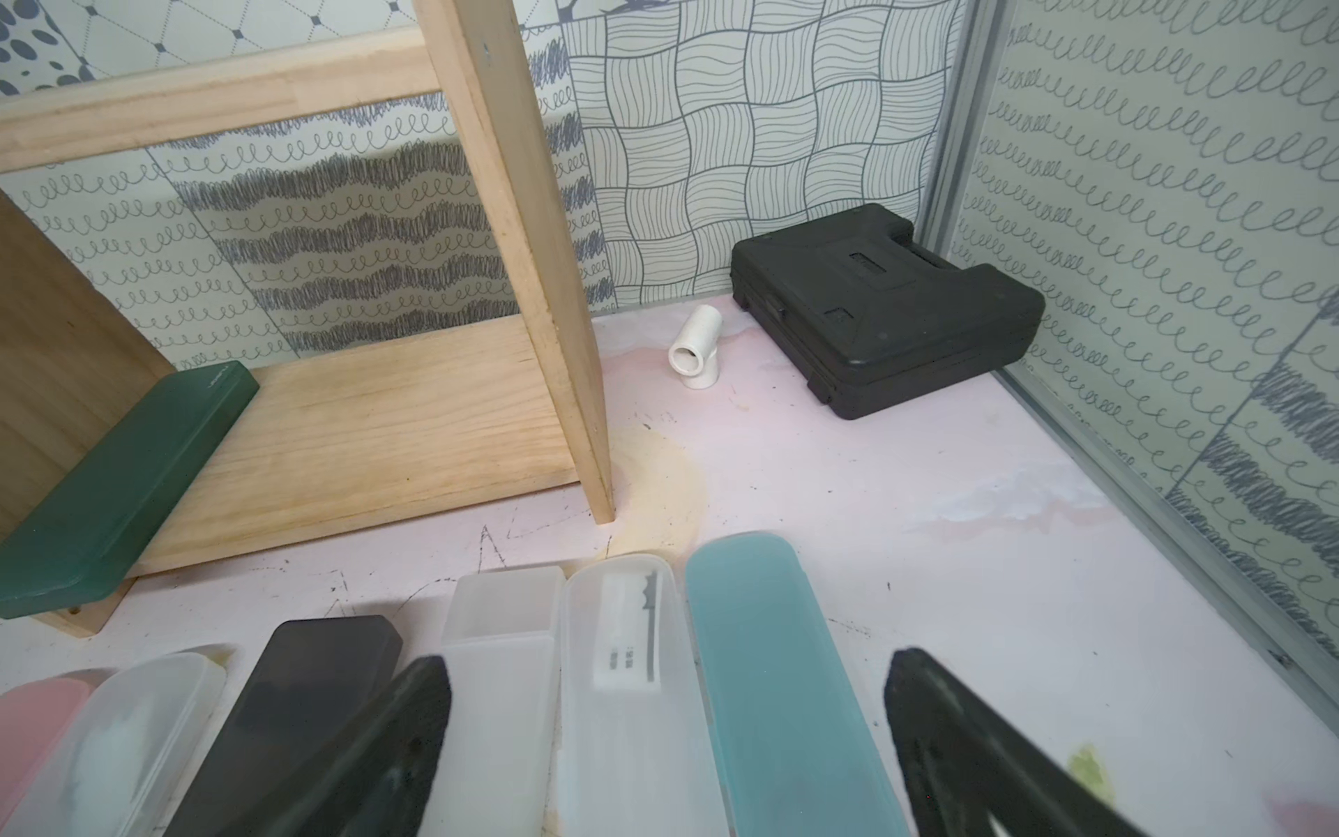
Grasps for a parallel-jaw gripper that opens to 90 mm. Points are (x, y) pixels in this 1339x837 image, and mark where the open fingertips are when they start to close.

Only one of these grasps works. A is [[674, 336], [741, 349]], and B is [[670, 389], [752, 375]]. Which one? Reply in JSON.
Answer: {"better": "A", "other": "slips"}

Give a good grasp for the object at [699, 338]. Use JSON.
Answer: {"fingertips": [[663, 354], [739, 340]]}

